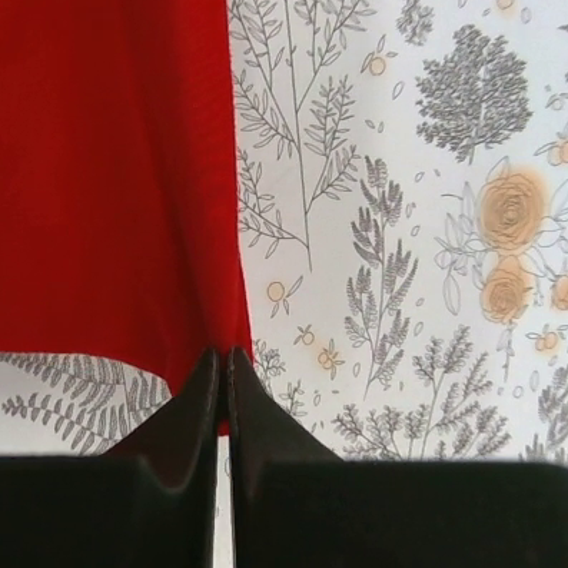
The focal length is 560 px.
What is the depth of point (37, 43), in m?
0.183
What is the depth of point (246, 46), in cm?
22.6
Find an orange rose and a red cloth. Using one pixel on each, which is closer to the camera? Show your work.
Orange rose: pixel (507, 289), depth ≈ 28.2 cm
Red cloth: pixel (5, 142), depth ≈ 18.5 cm
Depths: 18.5 < 28.2
Closer to the camera: red cloth
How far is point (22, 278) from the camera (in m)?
0.195
